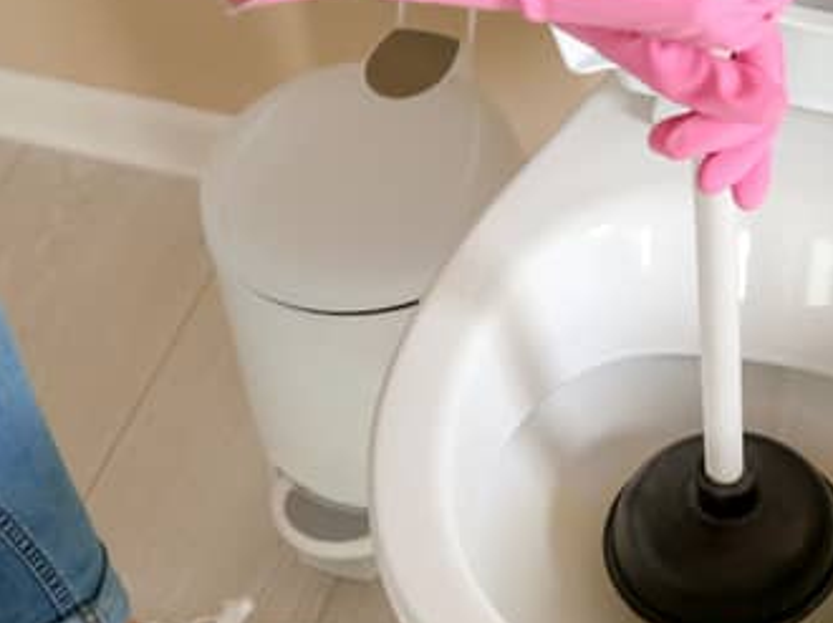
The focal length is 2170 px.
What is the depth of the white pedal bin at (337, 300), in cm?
134.8
